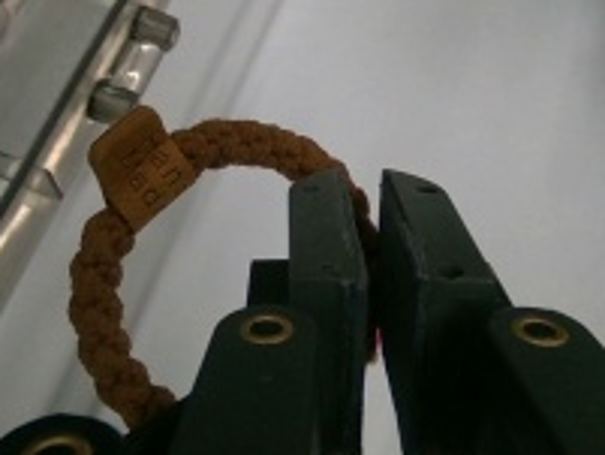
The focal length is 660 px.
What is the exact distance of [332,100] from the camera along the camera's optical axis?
225mm

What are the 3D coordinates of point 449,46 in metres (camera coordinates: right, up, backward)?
(0.054, 0.067, -0.237)

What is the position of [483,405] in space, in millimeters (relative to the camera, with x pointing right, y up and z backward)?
(21, -20, -76)

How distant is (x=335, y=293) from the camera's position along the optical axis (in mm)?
77

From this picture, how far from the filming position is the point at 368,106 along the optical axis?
0.225 m

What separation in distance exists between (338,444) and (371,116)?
15.9cm

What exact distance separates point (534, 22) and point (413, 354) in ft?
0.666

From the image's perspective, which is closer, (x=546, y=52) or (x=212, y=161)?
(x=212, y=161)

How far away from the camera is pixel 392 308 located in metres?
0.088

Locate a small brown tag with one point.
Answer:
(136, 176)

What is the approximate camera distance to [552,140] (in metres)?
0.227

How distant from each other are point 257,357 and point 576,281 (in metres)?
0.171

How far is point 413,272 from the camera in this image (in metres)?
0.080

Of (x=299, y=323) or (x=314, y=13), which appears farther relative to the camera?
(x=314, y=13)

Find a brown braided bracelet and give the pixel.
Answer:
(97,281)

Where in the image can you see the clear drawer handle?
[133,67]

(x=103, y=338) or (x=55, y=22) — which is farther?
(x=55, y=22)

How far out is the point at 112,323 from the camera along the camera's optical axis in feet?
0.293

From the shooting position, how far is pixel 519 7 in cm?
24.5

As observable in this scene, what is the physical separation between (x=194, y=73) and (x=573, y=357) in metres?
0.182
